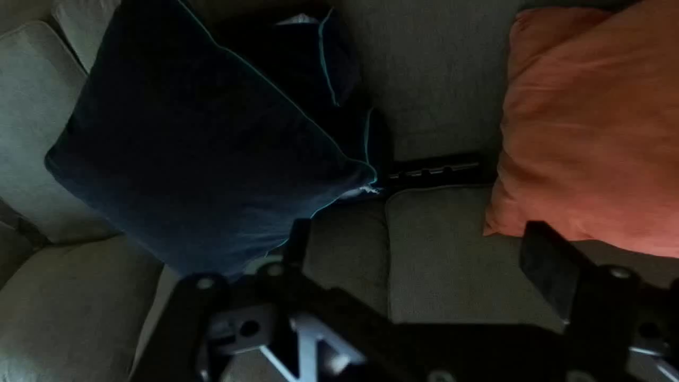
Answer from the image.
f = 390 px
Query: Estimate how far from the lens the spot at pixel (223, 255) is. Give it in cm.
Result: roughly 62.3 centimetres
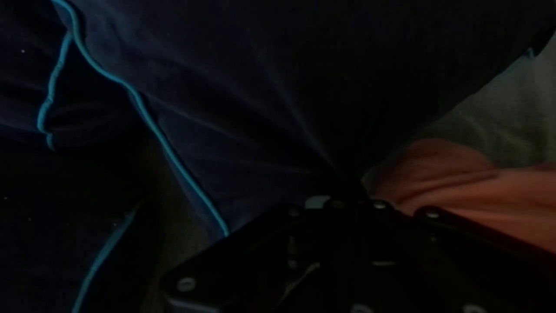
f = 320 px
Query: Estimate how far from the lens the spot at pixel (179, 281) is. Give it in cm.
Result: roughly 8.6 centimetres
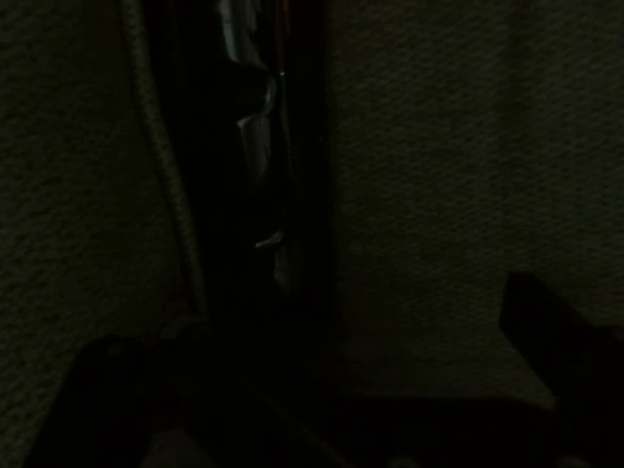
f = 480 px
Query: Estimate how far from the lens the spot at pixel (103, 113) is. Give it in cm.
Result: roughly 13.8 centimetres
